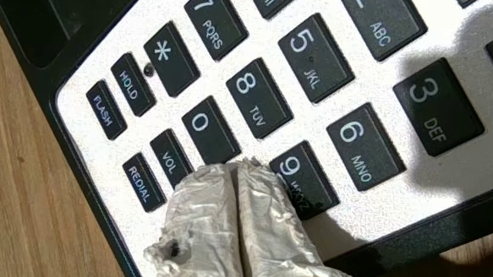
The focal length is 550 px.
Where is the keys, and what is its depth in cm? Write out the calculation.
Location: (303, 61)
Edge pixels: (297, 27), (334, 91)
Span in pixels = sqrt((334 - 297)**2 + (91 - 27)**2) = 74 px
Real span ~ 1.5 cm
Depth = focal length * real span / span in pixels = 550 * 1.5 / 74 = 11.1 cm
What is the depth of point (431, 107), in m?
0.094
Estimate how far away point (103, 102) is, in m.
0.145
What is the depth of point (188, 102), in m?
0.129
